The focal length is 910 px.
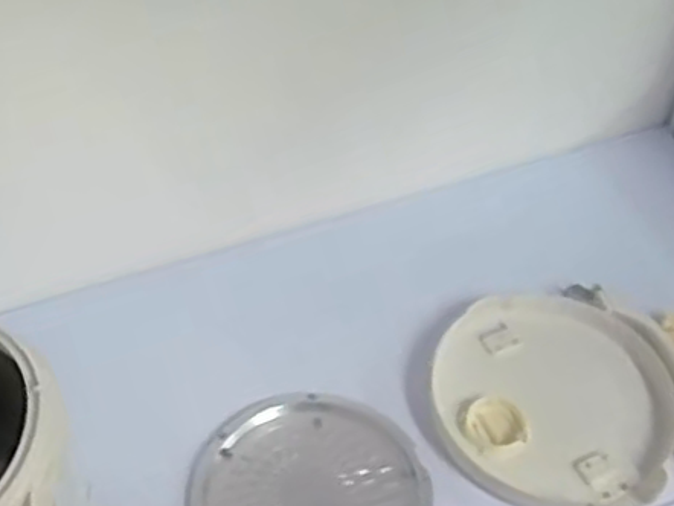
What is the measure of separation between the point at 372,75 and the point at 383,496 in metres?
0.61

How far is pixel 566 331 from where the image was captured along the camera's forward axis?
83.5 cm

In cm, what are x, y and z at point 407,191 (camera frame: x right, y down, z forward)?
(9.7, -8.4, 123.7)

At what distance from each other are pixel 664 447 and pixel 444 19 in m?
0.57

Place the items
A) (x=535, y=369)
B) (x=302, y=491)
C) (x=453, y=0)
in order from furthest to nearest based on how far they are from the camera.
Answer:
(x=453, y=0) > (x=535, y=369) > (x=302, y=491)

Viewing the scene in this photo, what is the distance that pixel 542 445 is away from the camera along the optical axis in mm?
756

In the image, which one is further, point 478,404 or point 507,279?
point 507,279

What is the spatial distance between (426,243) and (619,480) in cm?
54.7

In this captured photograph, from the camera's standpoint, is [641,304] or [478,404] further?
[641,304]

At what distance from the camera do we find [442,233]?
124.1cm

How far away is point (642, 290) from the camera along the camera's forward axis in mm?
1133

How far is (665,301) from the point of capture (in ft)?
3.65

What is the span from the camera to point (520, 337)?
827mm

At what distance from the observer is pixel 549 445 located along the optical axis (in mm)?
757

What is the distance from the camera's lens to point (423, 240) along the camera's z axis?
1.25 metres

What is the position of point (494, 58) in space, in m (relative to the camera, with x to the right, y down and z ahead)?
(0.192, -0.236, 1.107)

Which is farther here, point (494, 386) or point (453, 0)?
point (453, 0)

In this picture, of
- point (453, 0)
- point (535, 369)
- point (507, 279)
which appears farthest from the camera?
point (507, 279)

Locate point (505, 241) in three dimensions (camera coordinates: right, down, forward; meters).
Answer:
(0.227, -0.015, 1.219)

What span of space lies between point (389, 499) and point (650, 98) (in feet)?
2.02

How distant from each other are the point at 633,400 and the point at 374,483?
25.0 cm

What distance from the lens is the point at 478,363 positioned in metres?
0.79

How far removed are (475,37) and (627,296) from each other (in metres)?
0.38
